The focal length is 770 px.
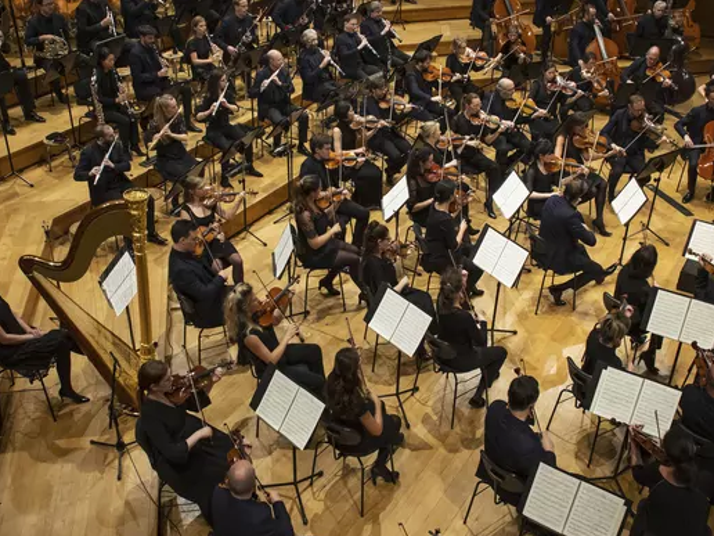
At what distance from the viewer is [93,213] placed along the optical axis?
3.66 meters

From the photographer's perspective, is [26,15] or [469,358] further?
[26,15]

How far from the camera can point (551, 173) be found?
22.8 feet

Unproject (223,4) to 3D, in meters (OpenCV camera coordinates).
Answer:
(-1.83, -3.59, 10.38)

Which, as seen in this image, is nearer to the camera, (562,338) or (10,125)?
(562,338)

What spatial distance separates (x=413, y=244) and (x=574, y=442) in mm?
2709

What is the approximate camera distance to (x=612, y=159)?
26.1 ft

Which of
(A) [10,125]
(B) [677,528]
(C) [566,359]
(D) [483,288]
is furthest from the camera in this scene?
(A) [10,125]

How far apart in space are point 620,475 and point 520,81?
20.1 feet

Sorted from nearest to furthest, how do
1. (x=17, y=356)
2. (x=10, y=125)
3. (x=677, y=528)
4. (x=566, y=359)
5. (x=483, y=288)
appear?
(x=677, y=528) → (x=17, y=356) → (x=566, y=359) → (x=483, y=288) → (x=10, y=125)

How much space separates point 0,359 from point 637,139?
603 cm

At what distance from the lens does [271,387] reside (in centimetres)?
416

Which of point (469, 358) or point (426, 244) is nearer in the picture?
point (469, 358)

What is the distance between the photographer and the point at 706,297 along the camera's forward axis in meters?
5.30

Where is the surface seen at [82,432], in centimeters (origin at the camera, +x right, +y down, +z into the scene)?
(-184, 110, 509)

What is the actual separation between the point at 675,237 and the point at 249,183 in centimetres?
450

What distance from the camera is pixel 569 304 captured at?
6961 mm

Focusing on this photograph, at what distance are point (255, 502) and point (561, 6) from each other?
9655 millimetres

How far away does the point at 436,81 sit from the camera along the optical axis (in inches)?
382

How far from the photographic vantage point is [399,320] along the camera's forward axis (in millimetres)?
4732

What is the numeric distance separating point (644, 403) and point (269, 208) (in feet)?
15.9

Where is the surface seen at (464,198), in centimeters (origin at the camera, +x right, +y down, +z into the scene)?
(93, -61, 671)

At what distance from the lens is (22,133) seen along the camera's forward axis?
27.6ft
